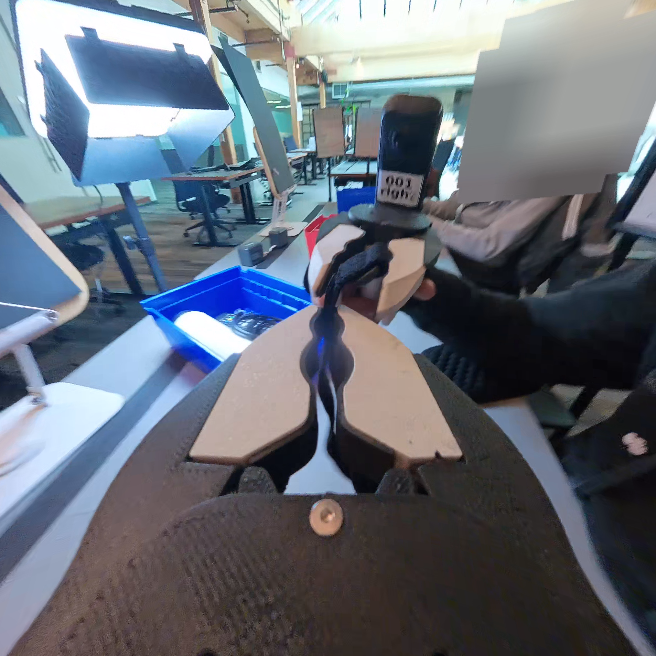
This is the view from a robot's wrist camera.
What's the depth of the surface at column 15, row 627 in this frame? The estimated depth of the surface at column 15, row 627 from the camera is 9.3in.
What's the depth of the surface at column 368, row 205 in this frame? The estimated depth of the surface at column 368, row 205 from the camera is 10.4in.
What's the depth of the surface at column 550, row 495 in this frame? The estimated depth of the surface at column 550, row 495 from the camera is 12.1in.
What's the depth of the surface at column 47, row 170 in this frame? The estimated depth of the surface at column 47, row 170 from the camera is 150.9in.
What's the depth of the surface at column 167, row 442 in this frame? The estimated depth of the surface at column 167, row 442 from the camera is 2.6in.
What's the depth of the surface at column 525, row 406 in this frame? The estimated depth of the surface at column 525, row 406 from the camera is 16.0in.
